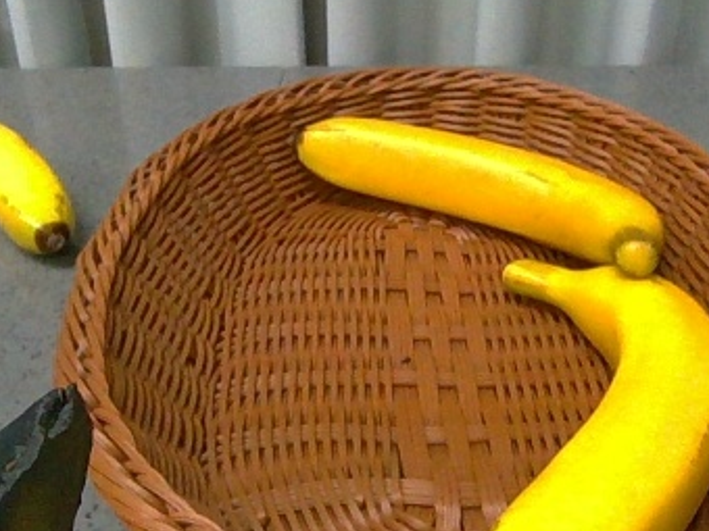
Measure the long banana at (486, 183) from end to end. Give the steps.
Physical size ≈ 17.5 cm
Endpoints: (305, 129), (662, 237)
Apparent size = √((662 − 305)² + (237 − 129)²) = 373 px
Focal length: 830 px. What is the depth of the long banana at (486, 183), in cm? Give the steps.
Distance = focal length × physical size ÷ apparent size = 830 × 17.5 ÷ 373 = 38.9 cm
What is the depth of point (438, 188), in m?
0.397
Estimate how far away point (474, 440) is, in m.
0.292
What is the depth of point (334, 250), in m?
0.397
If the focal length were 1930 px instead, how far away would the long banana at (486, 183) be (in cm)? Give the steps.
Distance = focal length × physical size ÷ apparent size = 1930 × 17.5 ÷ 373 = 90.5 cm
